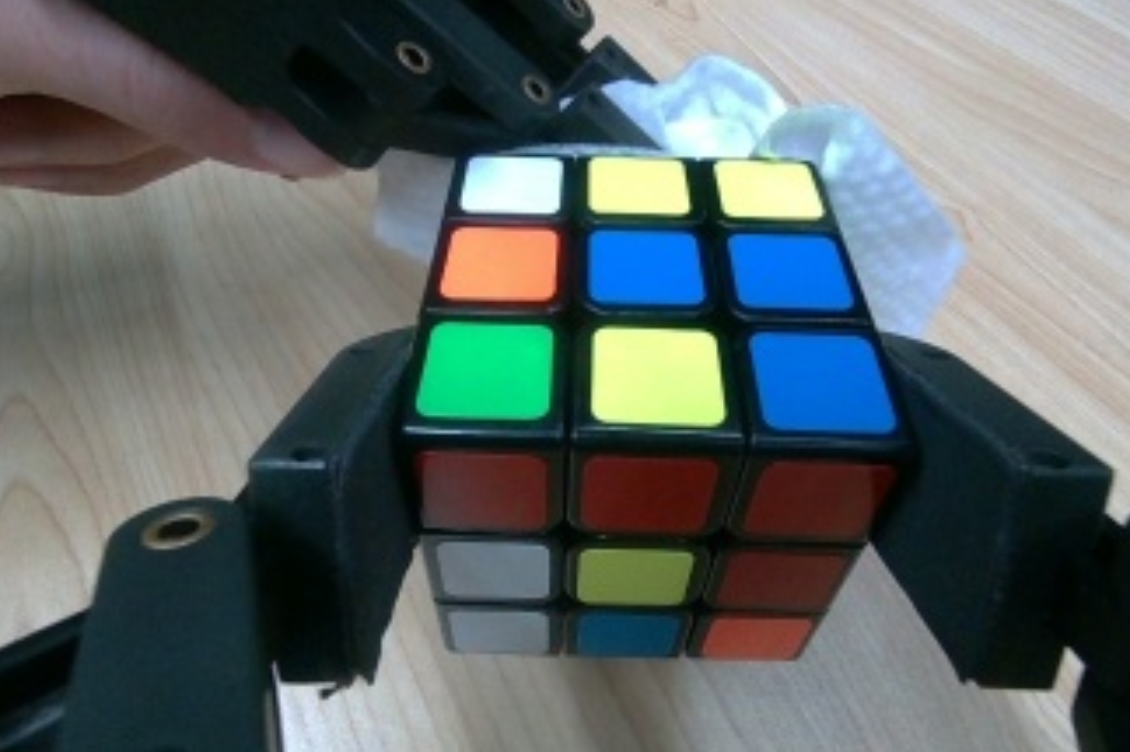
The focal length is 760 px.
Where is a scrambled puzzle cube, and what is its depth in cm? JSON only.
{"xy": [655, 400], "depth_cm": 7.8}
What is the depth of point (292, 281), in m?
0.23
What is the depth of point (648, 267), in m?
0.09
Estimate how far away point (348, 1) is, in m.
0.10
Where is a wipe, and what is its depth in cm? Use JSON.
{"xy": [851, 197], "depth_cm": 12.9}
